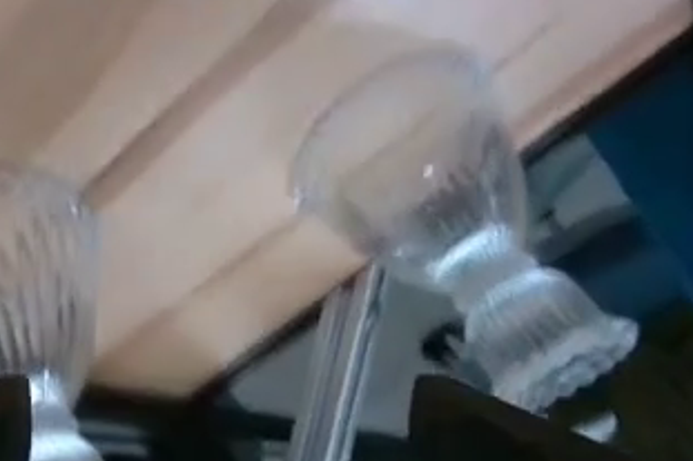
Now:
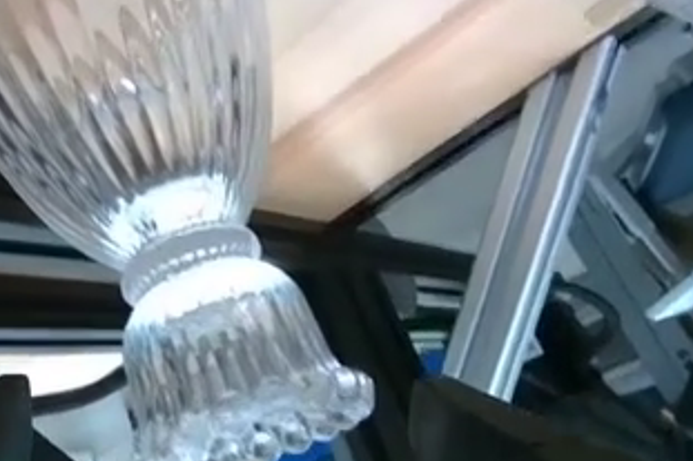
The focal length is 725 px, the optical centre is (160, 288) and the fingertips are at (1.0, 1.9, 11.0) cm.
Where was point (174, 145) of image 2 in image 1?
[14, 351]
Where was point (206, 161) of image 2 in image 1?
[37, 361]
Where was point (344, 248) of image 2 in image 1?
[202, 419]
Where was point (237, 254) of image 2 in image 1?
[53, 430]
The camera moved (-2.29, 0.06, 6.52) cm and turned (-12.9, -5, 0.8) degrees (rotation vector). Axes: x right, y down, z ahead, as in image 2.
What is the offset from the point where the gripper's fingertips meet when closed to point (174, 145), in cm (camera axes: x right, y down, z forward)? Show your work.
Match in image 1: (14, 351)
Lens distortion: small
With the camera's turn undone = (14, 351) rotated by (12.9, 5, -0.8) degrees = (78, 189)
Parallax in x = 78 - 174 = -96 px
Pixels from centre = 78 - 160 = -82 px
Depth = (focal length * move right - pixels from centre * move ahead) / parallax = (725 * (-2.29) - (-82) * 6.52) / (-96) = (-1660.25 - (-534.64)) / (-96) = -1125.61 / (-96) = 11.7 cm
Right of the camera = (x - centre x) * depth / focal length = (174 - 160) * 11.7 / 725 = 0.2 cm
Down from the camera = (y - centre y) * depth / focal length = (145 - 288) * 11.7 / 725 = -2.3 cm
From the fingertips = (right, down, depth) - fingertips = (0.2, -2.3, 11.7) - (1.0, 1.9, 11.0) = (-0.8, -4.2, 0.7) cm
Would closing now pinch that exact spot? no
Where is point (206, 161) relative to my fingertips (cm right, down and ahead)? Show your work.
Match in image 1: (37, 361)
Lens distortion: small
With the camera's turn undone = (37, 361) rotated by (12.9, 5, -0.8) degrees = (101, 198)
Parallax in x = 101 - 206 = -105 px
Pixels from centre = 101 - 160 = -59 px
Depth = (focal length * move right - pixels from centre * move ahead) / parallax = (725 * (-2.29) - (-59) * 6.52) / (-105) = (-1660.25 - (-384.68)) / (-105) = -1275.57 / (-105) = 12.1 cm
Right of the camera = (x - centre x) * depth / focal length = (206 - 160) * 12.1 / 725 = 0.8 cm
Down from the camera = (y - centre y) * depth / focal length = (161 - 288) * 12.1 / 725 = -2.1 cm
From the fingertips = (right, down, depth) - fingertips = (0.8, -2.1, 12.1) - (1.0, 1.9, 11.0) = (-0.2, -4.0, 1.1) cm
Would closing now pinch that exact spot? no
